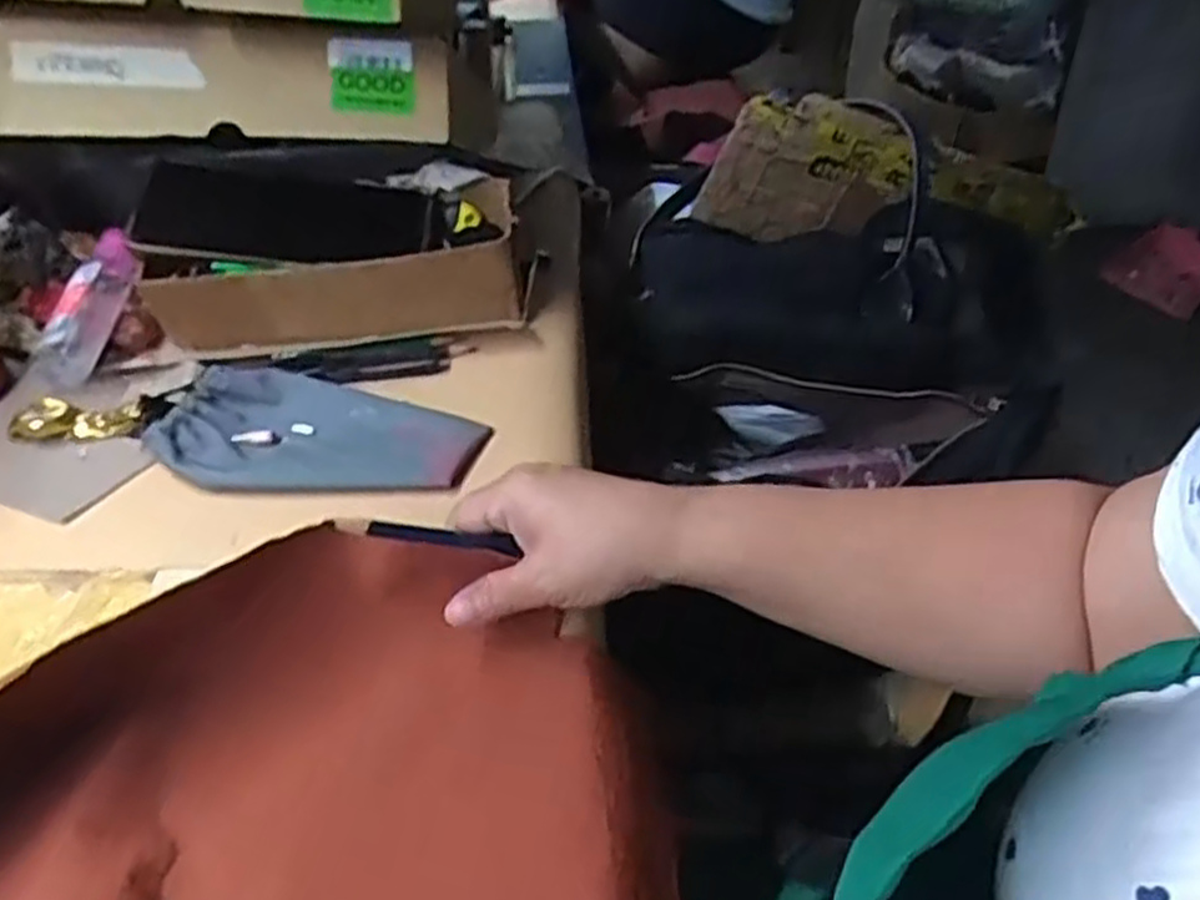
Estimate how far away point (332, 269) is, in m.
0.54
